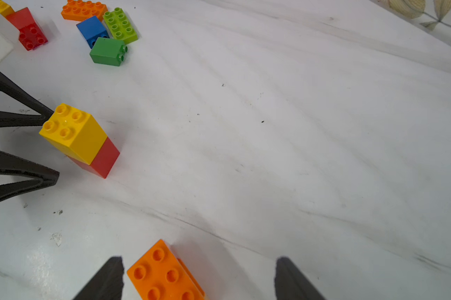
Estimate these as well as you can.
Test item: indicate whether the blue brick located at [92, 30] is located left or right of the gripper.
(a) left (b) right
(a)
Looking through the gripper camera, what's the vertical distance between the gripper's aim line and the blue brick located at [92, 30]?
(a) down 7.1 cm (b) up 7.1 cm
(b)
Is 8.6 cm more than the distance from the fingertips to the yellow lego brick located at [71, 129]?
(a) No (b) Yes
(a)
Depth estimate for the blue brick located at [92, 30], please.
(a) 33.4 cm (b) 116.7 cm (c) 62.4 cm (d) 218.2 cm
(a)
